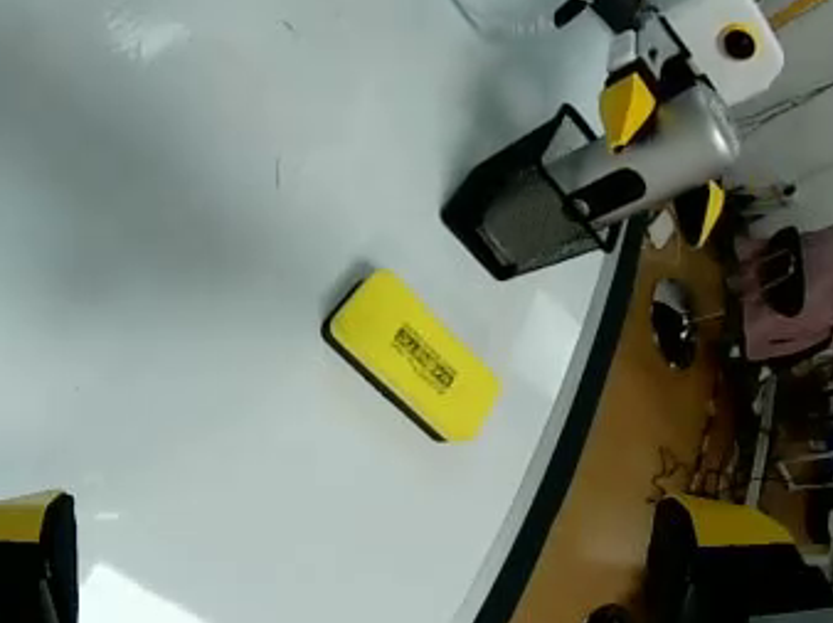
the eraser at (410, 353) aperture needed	5.5 cm
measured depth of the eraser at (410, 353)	29.5 cm
